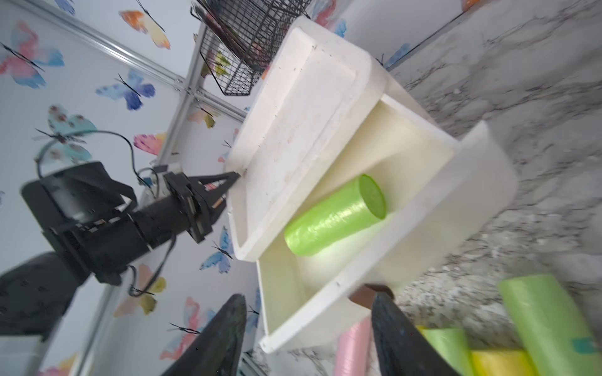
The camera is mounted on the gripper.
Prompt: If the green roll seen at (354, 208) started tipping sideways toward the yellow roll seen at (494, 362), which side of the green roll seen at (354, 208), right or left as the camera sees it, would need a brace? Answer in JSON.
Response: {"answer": "right"}

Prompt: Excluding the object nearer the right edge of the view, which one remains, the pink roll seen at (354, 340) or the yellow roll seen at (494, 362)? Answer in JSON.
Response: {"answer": "the pink roll"}

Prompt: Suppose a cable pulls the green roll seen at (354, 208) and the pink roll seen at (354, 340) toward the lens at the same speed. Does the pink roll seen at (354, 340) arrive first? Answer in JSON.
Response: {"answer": "no"}

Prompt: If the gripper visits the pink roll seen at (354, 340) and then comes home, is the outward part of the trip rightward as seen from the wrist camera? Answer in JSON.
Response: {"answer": "yes"}

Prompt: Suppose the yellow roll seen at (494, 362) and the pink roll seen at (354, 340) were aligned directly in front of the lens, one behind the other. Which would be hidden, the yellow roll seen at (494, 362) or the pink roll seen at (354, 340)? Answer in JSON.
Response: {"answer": "the pink roll"}

